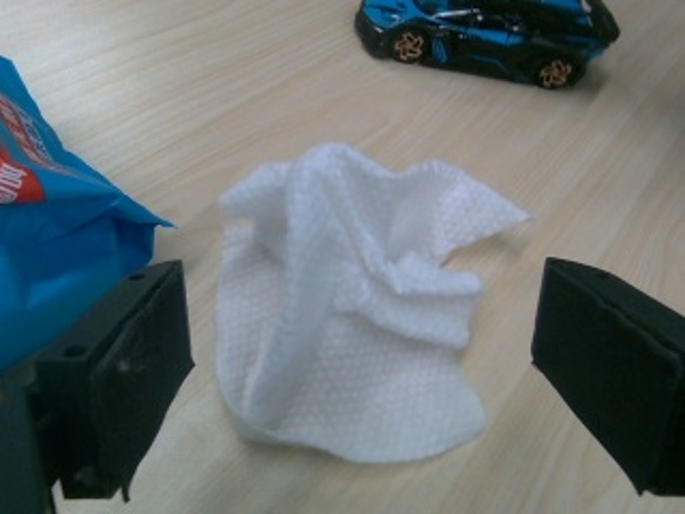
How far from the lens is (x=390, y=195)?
151 millimetres

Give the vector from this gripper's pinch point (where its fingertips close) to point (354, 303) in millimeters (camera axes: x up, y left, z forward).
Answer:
(-8, 0, 42)

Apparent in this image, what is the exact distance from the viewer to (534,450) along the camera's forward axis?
0.541 ft

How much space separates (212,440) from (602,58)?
1.107ft

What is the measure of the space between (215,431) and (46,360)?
0.10 metres

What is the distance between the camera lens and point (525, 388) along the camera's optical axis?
17.7 centimetres

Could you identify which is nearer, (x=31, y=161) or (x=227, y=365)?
(x=31, y=161)

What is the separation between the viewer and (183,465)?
0.470ft

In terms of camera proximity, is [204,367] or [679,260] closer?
[204,367]

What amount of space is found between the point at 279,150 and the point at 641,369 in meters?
0.18

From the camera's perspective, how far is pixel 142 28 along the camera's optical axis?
262 millimetres

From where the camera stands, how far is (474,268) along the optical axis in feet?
0.67

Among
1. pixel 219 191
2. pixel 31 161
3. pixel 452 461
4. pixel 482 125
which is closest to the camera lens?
pixel 31 161

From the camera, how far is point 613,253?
22.3cm

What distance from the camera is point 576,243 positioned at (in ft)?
0.73

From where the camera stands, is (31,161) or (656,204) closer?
(31,161)

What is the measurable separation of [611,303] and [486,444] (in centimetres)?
10.2

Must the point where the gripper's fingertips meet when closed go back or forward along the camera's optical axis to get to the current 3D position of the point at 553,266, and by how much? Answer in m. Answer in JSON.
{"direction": "back", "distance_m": 0.019}

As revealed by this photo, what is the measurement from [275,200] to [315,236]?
0.113 ft

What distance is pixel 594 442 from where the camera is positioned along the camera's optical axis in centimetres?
17.0

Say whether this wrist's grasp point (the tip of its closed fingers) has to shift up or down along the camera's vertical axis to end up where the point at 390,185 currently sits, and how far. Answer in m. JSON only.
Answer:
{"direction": "up", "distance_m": 0.031}

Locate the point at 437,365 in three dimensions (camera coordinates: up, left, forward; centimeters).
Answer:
(-4.0, -3.5, 17.5)

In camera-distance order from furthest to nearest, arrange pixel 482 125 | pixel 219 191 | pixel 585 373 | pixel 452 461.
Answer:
pixel 482 125
pixel 219 191
pixel 452 461
pixel 585 373

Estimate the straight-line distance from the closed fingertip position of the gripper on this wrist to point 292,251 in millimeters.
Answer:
35

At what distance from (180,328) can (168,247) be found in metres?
0.10

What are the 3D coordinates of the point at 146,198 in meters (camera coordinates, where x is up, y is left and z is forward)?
(0.026, 0.085, 0.197)

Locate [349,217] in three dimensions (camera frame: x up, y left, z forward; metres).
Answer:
(0.013, -0.002, 0.149)
